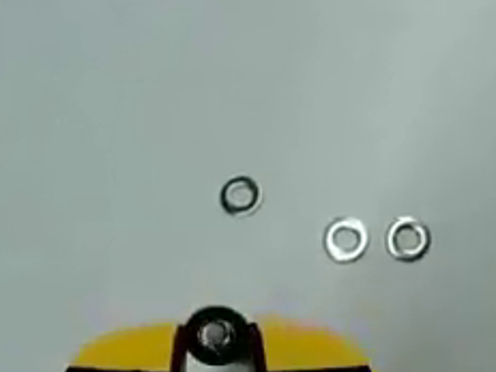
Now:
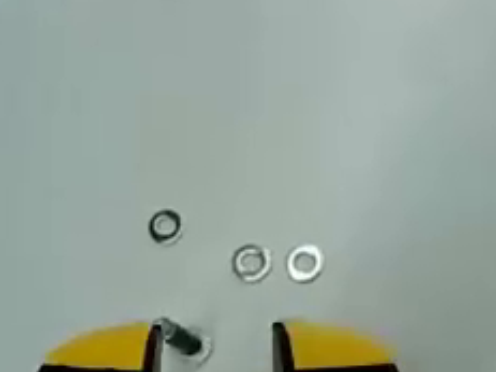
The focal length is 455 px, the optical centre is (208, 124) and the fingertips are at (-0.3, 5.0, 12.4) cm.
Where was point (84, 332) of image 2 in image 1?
[115, 330]
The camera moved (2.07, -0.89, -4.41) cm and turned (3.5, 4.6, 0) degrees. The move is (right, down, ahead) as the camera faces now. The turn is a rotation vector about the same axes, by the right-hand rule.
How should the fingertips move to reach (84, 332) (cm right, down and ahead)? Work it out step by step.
Same point in image 1: (115, 330)
Lens distortion: too large to triangulate
Estimated depth ~ 21.8 cm
Right of the camera ~ -6.6 cm
Down from the camera ~ 11.0 cm
Offset = (right, down, depth) - fingertips = (-6.6, 11.0, 21.8) - (-0.3, 5.0, 12.4) = (-6.3, 6.0, 9.4) cm
Would closing now pinch that exact spot? no
